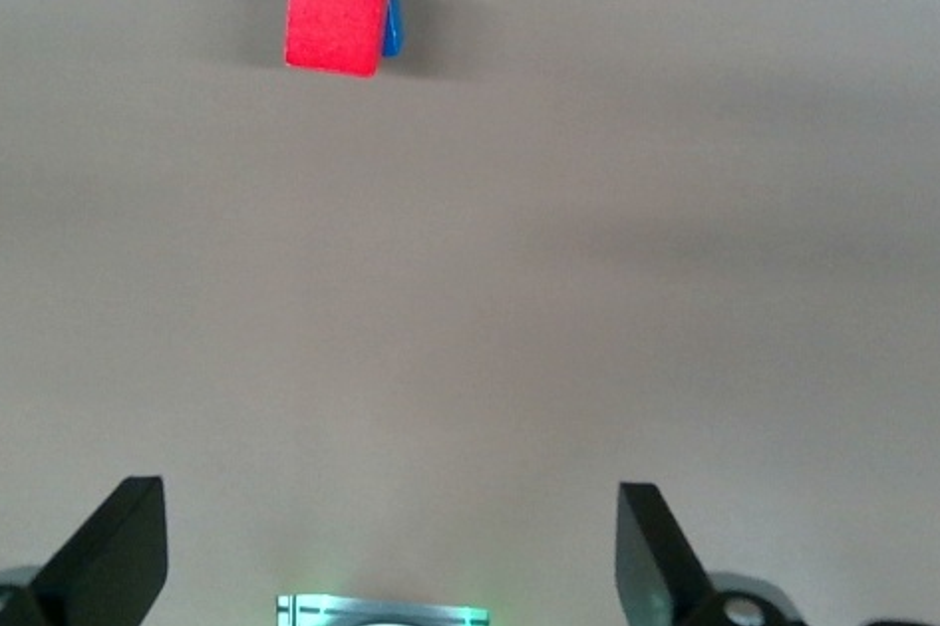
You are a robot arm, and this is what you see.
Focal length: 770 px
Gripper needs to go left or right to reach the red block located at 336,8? left
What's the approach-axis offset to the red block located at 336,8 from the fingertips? 26.6 centimeters
